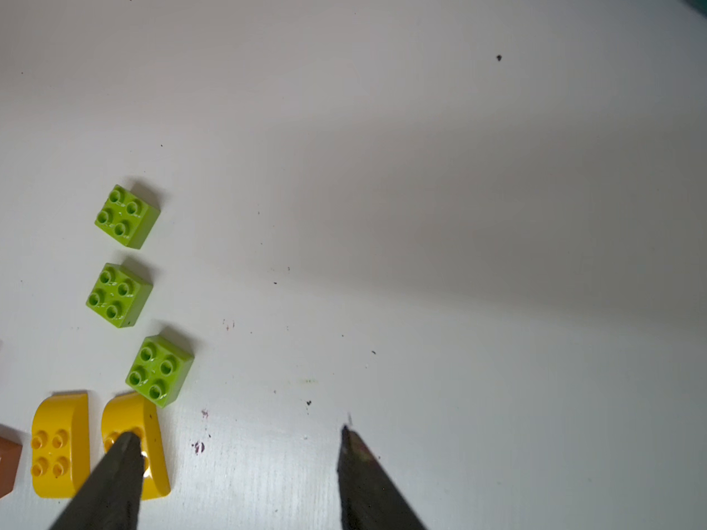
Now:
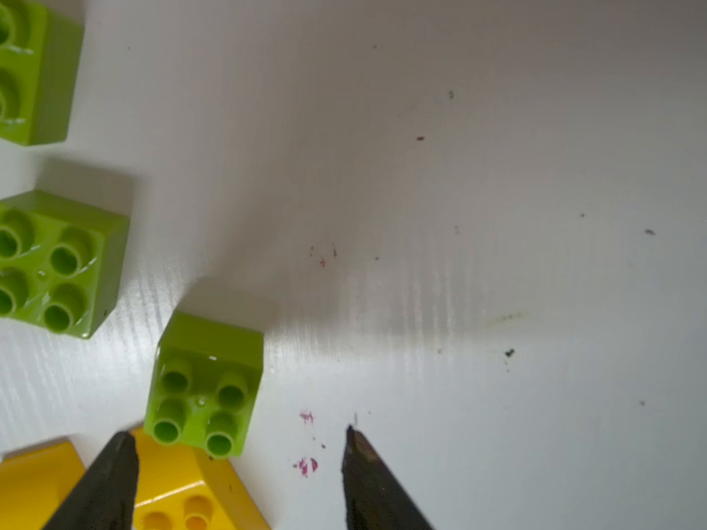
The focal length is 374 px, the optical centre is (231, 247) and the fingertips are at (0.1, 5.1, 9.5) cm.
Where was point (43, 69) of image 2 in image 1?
[140, 224]
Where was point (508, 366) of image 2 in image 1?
[308, 410]
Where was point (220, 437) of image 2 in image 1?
[156, 390]
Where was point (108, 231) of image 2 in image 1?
[142, 285]
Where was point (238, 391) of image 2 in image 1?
[169, 368]
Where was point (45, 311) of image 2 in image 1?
[107, 310]
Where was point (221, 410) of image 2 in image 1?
[160, 377]
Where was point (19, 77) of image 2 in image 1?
[132, 224]
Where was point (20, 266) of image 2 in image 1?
[105, 289]
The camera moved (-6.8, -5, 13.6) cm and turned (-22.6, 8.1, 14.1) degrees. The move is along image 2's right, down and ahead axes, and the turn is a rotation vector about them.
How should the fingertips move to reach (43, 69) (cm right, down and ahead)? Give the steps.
Same point in image 1: (140, 224)
Lens distortion: small, but non-square pixels can throw off triangulation
Depth by eye ~ 9.2 cm
Right of the camera ~ -4.6 cm
Down from the camera ~ -4.1 cm
Offset = (right, down, depth) - fingertips = (-4.6, -4.1, 9.2) - (0.1, 5.1, 9.5) = (-4.7, -9.2, -0.3) cm
Between the fingers? no
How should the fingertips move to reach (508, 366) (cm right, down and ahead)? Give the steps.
Same point in image 1: (308, 410)
Lens distortion: small
Corrected for the turn = (308, 410) rotated by (22.6, -8.1, -14.1) degrees = (267, 238)
Parallax in x = 267 - 508 = -241 px
Pixels from centre = 267 - 231 = 36 px
Depth = (focal length * move right - pixels from centre * move ahead) / parallax = (374 * (-6.8) - 36 * 13.6) / (-241) = (-2543.2 - 489.6) / (-241) = -3032.8 / (-241) = 12.6 cm
Right of the camera ~ 9.3 cm
Down from the camera ~ 3.8 cm
Offset = (right, down, depth) - fingertips = (9.3, 3.8, 12.6) - (0.1, 5.1, 9.5) = (9.2, -1.3, 3.1) cm
Between the fingers? no
